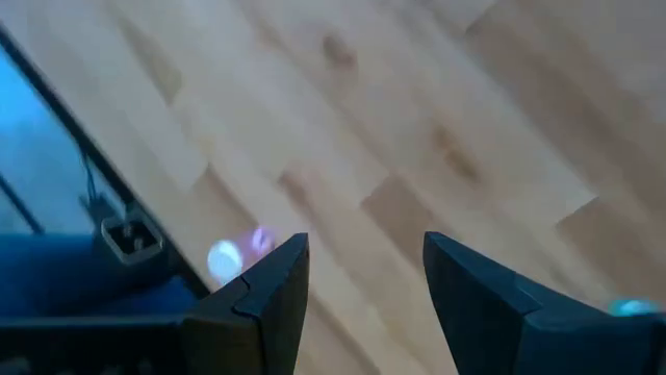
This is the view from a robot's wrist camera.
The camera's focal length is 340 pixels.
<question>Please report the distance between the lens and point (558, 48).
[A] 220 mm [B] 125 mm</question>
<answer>[A]</answer>
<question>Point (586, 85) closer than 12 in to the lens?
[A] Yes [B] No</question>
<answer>[A]</answer>
